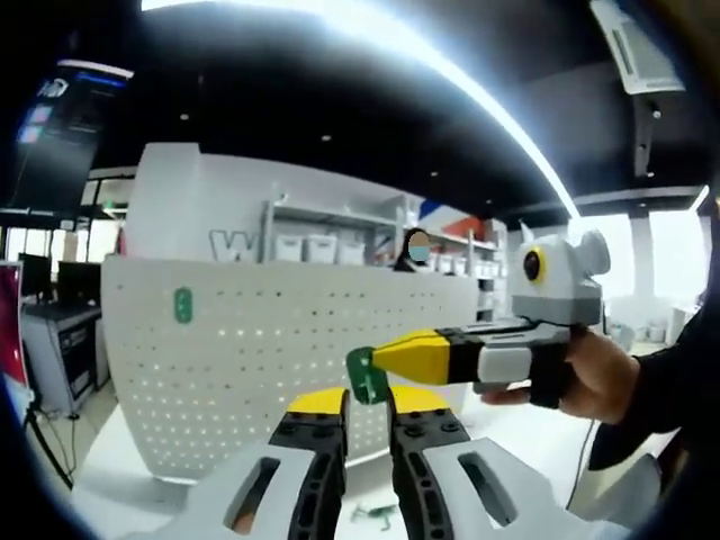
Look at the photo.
[INFO] closest between the point at (x=563, y=206) and the point at (x=244, y=172): point at (x=244, y=172)
[INFO] nearer item, the point at (x=223, y=205) vs the point at (x=415, y=306): point at (x=415, y=306)
[INFO] 3D distance between the point at (x=244, y=172) and the point at (x=223, y=205) (m): 0.5
[INFO] the point at (x=563, y=206) to the point at (x=246, y=185) straight line (m): 5.7
[INFO] distance between the point at (x=316, y=236) and the point at (x=415, y=306) (m): 1.9
[INFO] viewer distance to the point at (x=316, y=236) (m): 2.2
[INFO] the point at (x=366, y=79) z distance from camera (m): 1.6
[INFO] the point at (x=246, y=185) z distance from camera (m): 2.4
